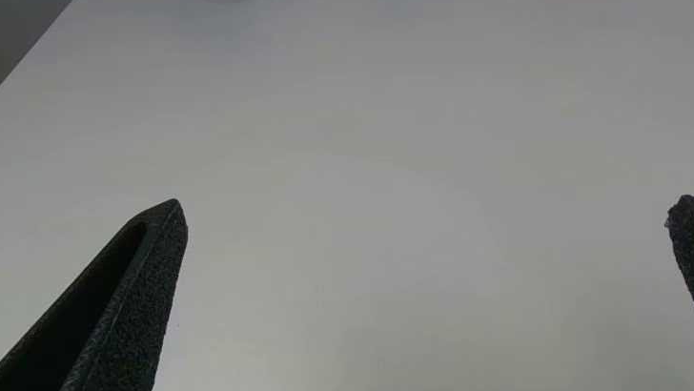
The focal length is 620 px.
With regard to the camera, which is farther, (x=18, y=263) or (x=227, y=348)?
(x=18, y=263)

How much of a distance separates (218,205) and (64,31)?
263 millimetres

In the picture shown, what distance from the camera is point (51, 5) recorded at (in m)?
0.793

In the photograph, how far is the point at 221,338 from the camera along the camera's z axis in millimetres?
266

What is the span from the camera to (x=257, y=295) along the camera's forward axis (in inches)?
11.08

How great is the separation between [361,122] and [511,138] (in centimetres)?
8.9

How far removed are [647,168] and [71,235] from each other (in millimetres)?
304

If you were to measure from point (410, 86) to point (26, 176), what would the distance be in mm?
236

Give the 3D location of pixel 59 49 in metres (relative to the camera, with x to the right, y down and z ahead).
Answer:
(-0.215, -0.109, 0.482)

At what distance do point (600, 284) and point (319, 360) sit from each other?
0.127m

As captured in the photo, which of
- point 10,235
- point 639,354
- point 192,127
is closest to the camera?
point 639,354

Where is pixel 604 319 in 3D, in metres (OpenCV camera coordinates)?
(0.109, 0.052, 0.249)

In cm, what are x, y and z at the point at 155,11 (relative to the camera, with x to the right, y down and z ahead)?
(-15.1, -14.6, 51.1)

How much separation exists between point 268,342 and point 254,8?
31.7cm

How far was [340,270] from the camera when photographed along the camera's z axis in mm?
288

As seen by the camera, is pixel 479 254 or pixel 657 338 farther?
pixel 479 254

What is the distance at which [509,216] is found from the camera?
30.1cm

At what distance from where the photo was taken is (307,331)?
0.263m

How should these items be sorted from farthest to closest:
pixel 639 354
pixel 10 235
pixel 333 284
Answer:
pixel 10 235 > pixel 333 284 > pixel 639 354

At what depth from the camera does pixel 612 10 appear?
0.439 m

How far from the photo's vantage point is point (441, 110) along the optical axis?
373mm

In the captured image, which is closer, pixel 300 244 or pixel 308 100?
pixel 300 244

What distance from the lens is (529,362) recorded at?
9.40 inches
